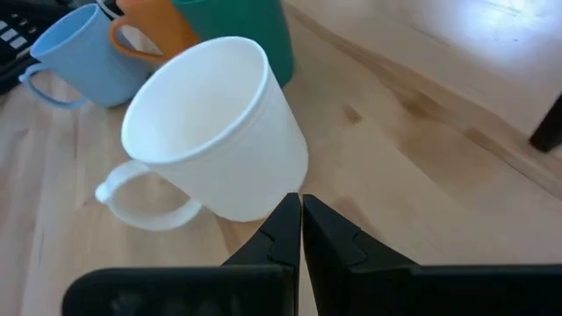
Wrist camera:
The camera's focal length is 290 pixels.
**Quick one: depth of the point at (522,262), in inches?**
Approximately 5.3 inches

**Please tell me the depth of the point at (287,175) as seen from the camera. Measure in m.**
Approximately 0.178 metres

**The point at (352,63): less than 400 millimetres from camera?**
Yes

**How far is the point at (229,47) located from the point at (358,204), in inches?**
Approximately 4.8 inches

